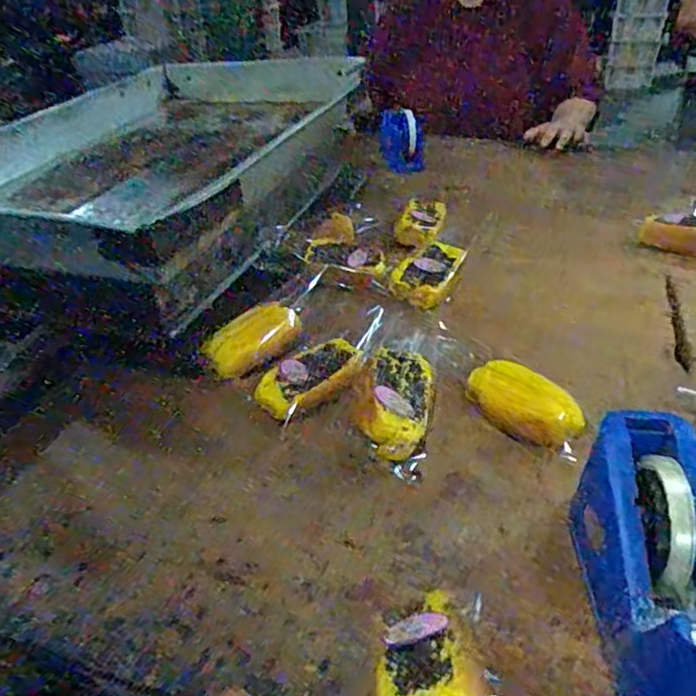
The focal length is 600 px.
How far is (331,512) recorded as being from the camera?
52.1 cm

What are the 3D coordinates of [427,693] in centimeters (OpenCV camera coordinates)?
(4.3, 18.5, 32.4)

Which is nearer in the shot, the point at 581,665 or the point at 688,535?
the point at 688,535

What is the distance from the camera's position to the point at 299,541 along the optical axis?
1.636 feet

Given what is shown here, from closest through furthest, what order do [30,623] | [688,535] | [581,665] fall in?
[688,535], [581,665], [30,623]

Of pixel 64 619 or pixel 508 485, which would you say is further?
pixel 508 485

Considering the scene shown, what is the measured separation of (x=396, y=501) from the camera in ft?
1.726

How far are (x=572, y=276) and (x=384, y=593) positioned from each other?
0.565 metres

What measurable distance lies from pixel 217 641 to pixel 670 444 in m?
0.353

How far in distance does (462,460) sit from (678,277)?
45.7 centimetres

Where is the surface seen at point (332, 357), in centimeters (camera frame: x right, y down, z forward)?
(-1.7, 1.0, 63.2)

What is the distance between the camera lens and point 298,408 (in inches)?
23.70

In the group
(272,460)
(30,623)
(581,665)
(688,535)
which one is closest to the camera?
(688,535)

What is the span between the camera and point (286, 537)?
0.504 m

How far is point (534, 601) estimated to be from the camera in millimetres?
443

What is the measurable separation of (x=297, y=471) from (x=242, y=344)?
17.0 cm

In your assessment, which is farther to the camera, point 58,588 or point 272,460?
point 272,460

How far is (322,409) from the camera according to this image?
60.1cm

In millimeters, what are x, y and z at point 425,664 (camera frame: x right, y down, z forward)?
(44, 179, 341)

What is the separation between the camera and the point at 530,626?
1.405 ft

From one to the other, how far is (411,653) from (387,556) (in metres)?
0.130

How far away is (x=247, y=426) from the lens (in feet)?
1.940

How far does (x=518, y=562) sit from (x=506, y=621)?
0.171 ft
